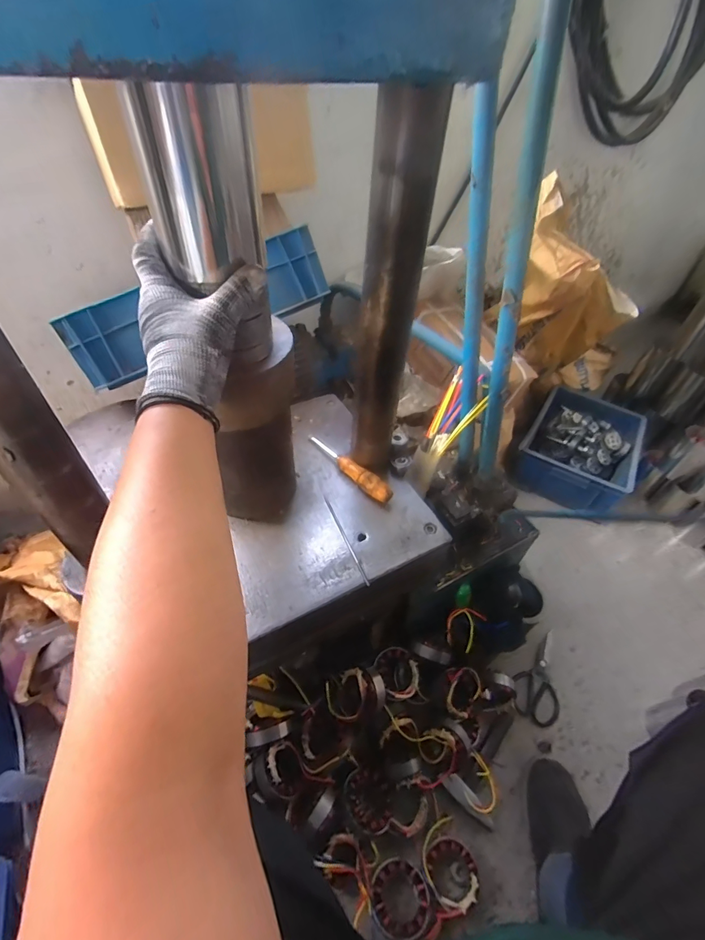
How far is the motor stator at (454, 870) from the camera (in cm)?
64.7
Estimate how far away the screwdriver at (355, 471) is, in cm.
64.9
